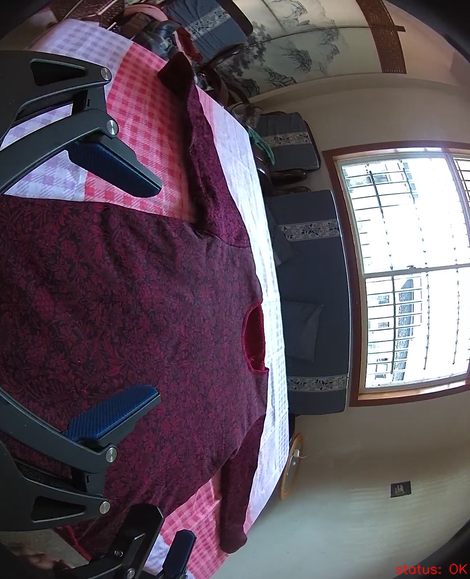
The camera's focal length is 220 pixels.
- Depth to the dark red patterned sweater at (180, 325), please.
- 11.4in
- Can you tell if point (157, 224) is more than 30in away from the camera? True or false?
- false
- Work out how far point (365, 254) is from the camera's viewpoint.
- 59.4in
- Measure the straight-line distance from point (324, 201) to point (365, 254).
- 23.3in
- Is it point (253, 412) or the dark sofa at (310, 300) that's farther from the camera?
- the dark sofa at (310, 300)
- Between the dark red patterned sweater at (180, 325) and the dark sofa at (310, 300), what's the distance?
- 47.4in
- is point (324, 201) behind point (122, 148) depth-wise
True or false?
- true
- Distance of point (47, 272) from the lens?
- 5.7in
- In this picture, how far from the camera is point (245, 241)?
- 18.9in
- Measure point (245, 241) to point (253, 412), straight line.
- 15.3in
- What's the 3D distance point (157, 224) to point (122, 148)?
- 8.4in
